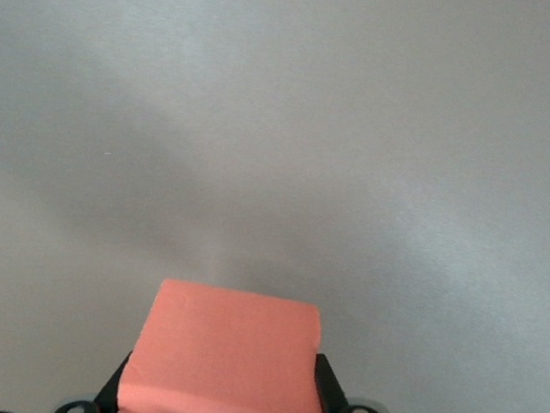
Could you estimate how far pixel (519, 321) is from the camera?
0.306 m
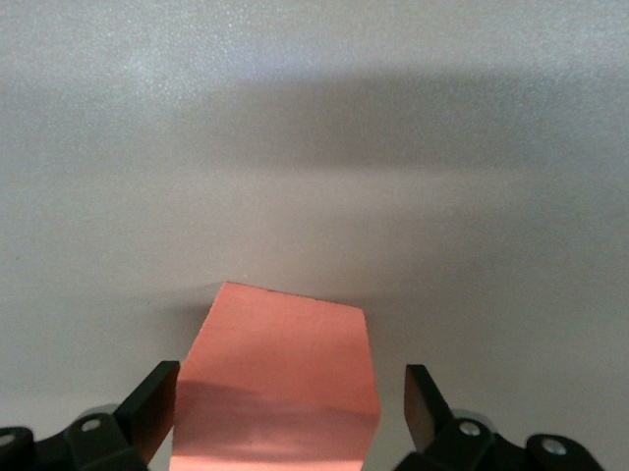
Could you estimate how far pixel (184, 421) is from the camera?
0.115 m
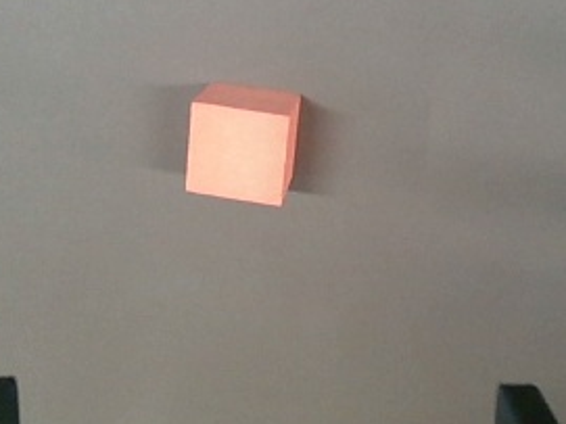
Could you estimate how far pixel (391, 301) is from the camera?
0.597 m
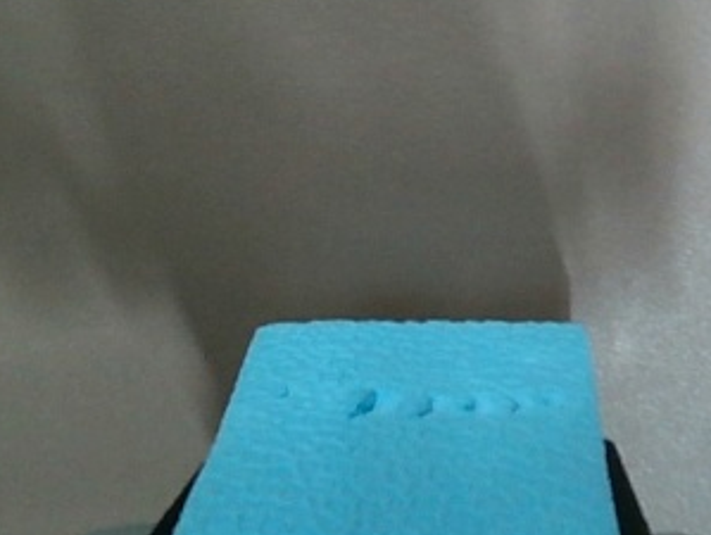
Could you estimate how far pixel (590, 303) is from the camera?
0.171 m
